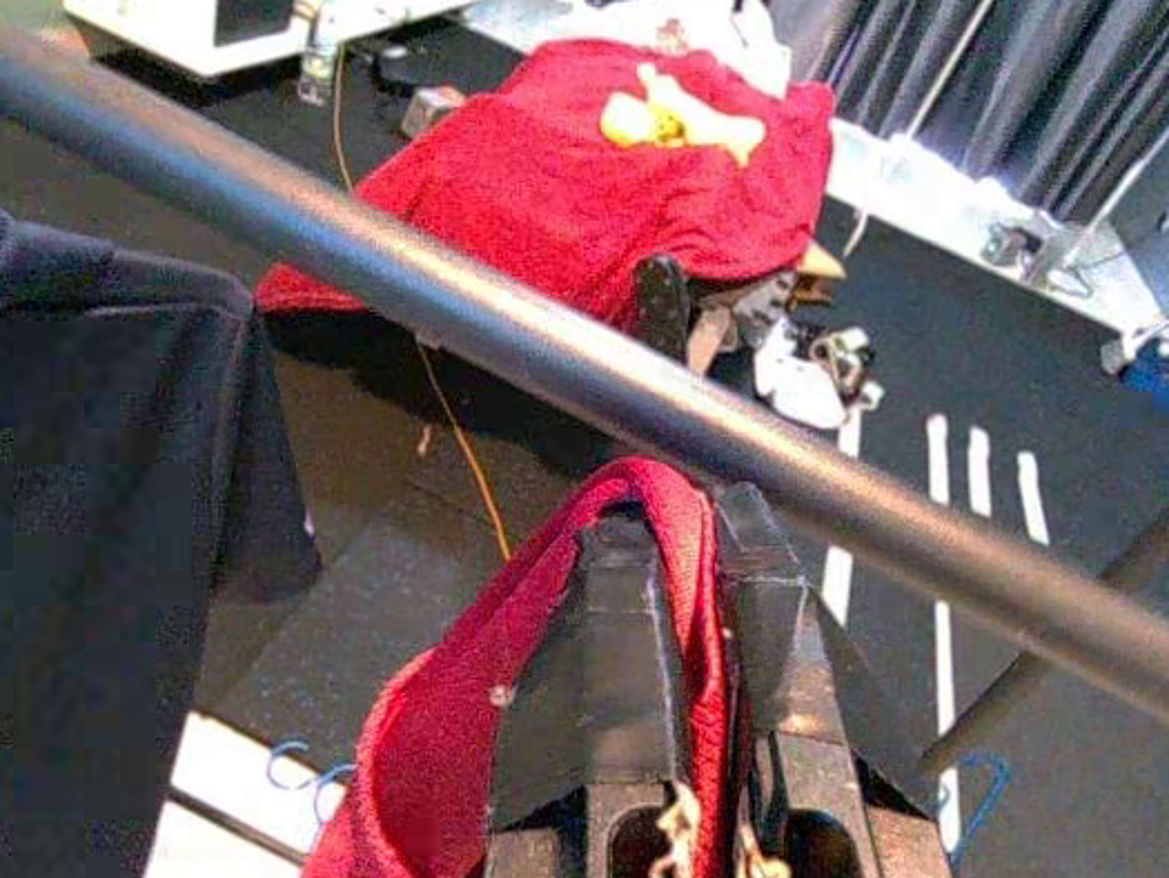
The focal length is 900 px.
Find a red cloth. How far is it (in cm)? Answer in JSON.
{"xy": [517, 181], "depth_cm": 124.8}
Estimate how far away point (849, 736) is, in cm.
6.7
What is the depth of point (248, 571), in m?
0.452
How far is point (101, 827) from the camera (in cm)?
46.4
